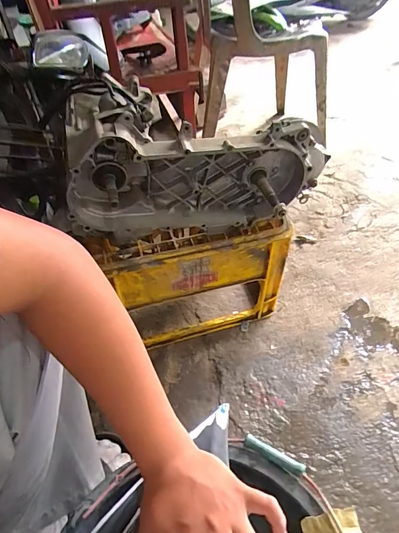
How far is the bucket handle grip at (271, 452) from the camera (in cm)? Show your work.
Edge pixels: (244, 438), (305, 472)
Actual size ≈ 8.3 cm
Apparent size = √((305 - 244)² + (472 - 438)²) = 70 px
Focal length ≈ 360 px
Depth = focal length × actual size / apparent size = 360 × 8.3 / 70 = 42.7 cm
